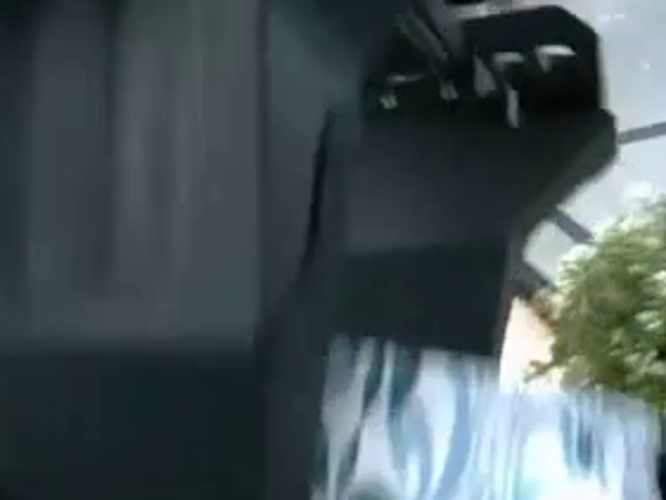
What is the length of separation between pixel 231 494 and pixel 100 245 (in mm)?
19

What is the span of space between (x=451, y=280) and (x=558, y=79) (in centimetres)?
4.4

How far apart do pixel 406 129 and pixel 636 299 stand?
105 millimetres

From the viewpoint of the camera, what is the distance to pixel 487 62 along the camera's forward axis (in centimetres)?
13.8

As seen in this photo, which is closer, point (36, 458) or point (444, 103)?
point (36, 458)

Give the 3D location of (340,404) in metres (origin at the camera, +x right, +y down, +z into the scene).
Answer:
(0.000, 0.013, 0.066)

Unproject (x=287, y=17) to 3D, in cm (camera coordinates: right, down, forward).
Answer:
(-0.3, -1.4, 4.7)

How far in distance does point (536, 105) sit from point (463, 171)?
0.019 meters

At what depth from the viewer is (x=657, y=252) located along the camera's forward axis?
0.210 m

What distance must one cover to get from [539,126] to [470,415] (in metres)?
0.078

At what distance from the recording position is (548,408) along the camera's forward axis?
6.9cm

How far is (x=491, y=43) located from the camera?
14.1 centimetres

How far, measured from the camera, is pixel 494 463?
0.207 feet

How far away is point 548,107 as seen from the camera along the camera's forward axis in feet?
0.444

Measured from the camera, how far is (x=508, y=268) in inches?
4.71

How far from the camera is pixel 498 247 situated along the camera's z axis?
0.120m

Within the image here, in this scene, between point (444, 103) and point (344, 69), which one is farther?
point (444, 103)

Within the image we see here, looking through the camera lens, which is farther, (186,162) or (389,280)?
(389,280)

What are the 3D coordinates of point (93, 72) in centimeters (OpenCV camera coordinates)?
(-1.6, -1.2, 5.1)

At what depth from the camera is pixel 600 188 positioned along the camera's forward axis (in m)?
2.385
